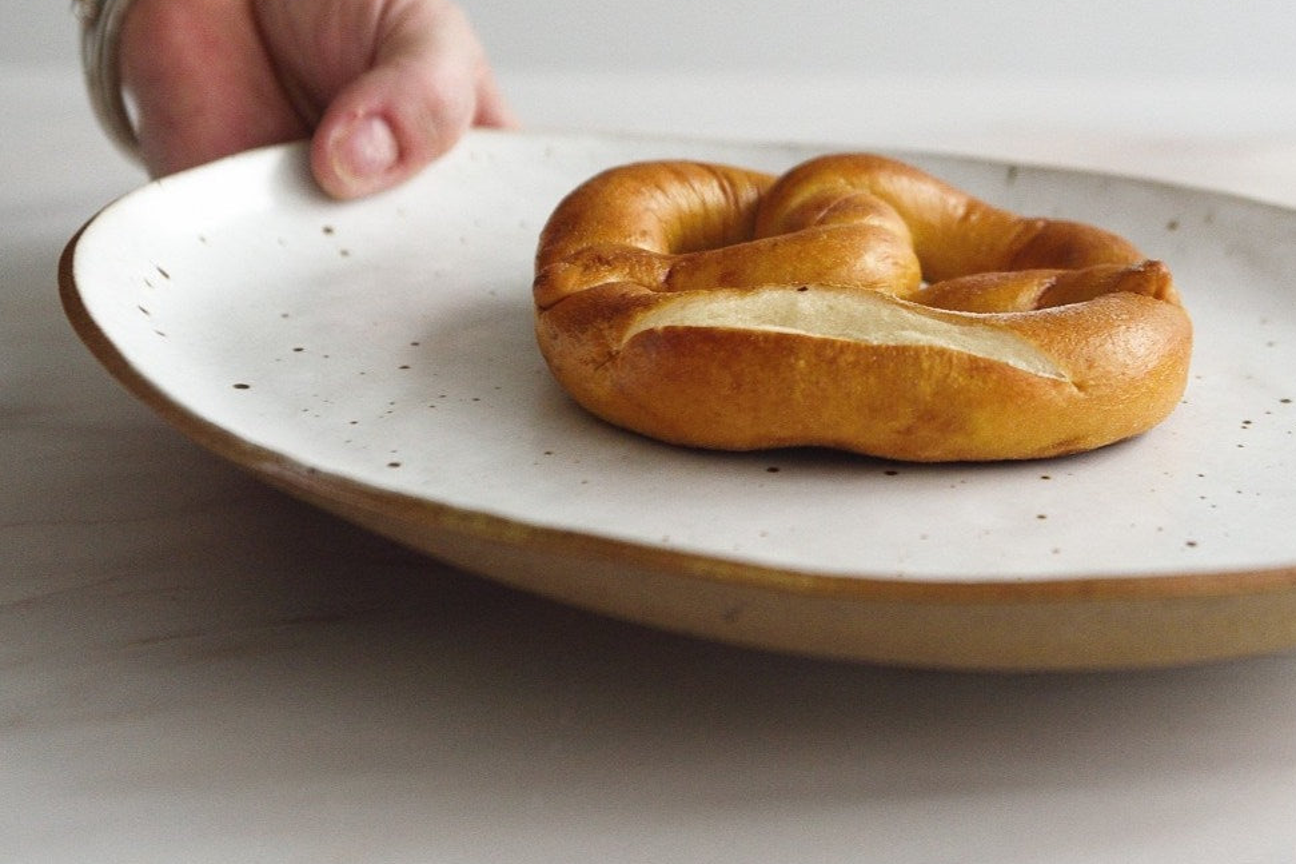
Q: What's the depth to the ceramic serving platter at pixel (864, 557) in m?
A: 0.438 m.
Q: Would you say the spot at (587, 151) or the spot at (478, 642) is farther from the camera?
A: The spot at (587, 151).
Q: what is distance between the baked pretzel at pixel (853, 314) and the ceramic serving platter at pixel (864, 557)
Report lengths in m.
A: 0.054 m.
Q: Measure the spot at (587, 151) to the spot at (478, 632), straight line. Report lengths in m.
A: 0.180 m.
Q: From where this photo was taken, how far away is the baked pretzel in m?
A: 0.480 m.
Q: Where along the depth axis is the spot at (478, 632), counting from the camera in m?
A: 0.451 m.
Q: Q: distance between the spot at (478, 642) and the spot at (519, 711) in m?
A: 0.019 m.
